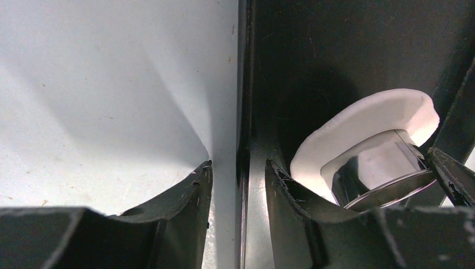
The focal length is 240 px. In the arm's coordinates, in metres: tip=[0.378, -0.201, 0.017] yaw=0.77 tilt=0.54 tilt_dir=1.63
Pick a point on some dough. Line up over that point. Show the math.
Dough: pixel (369, 115)
Spot straight below the gripper: (231, 158)
Error right in the image ≈ 0.073 m
Error up in the image ≈ 0.032 m
Image right, in the arm's axes = (cos(yaw), sin(yaw)) = (cos(0.77), sin(0.77)) = (0.718, 0.696)
Image up, in the arm's axes = (-sin(yaw), cos(yaw)) = (-0.696, 0.718)
Move = error right * image right + error up * image up = 0.073 * (0.718, 0.696) + 0.032 * (-0.696, 0.718) = (0.030, 0.074) m
Target = tip + move = (0.378, -0.201) + (0.030, 0.074) = (0.408, -0.127) m
Length of the move = sqrt(0.030^2 + 0.074^2) = 0.080 m
Lined up before moving (within 0.02 m)? 0.080 >= 0.02, so no
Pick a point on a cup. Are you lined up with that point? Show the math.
Cup: pixel (381, 174)
Spot straight below the gripper: (231, 158)
Error right in the image ≈ 0.075 m
Error up in the image ≈ 0.001 m
Image right, in the arm's axes = (cos(yaw), sin(yaw)) = (cos(0.77), sin(0.77)) = (0.718, 0.696)
Image up, in the arm's axes = (-sin(yaw), cos(yaw)) = (-0.696, 0.718)
Move = error right * image right + error up * image up = 0.075 * (0.718, 0.696) + 0.001 * (-0.696, 0.718) = (0.053, 0.053) m
Target = tip + move = (0.378, -0.201) + (0.053, 0.053) = (0.431, -0.148) m
Length of the move = sqrt(0.053^2 + 0.053^2) = 0.075 m
Lined up (within 0.02 m)? 0.075 >= 0.02, so no
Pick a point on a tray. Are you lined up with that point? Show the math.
Tray: pixel (243, 84)
Spot straight below the gripper: (231, 158)
Error right in the image ≈ 0.008 m
Error up in the image ≈ 0.049 m
Image right, in the arm's axes = (cos(yaw), sin(yaw)) = (cos(0.77), sin(0.77)) = (0.718, 0.696)
Image up, in the arm's axes = (-sin(yaw), cos(yaw)) = (-0.696, 0.718)
Move = error right * image right + error up * image up = 0.008 * (0.718, 0.696) + 0.049 * (-0.696, 0.718) = (-0.028, 0.041) m
Target = tip + move = (0.378, -0.201) + (-0.028, 0.041) = (0.350, -0.160) m
Length of the move = sqrt((-0.028)^2 + 0.041^2) = 0.050 m
Lined up (within 0.02 m)? 0.050 >= 0.02, so no
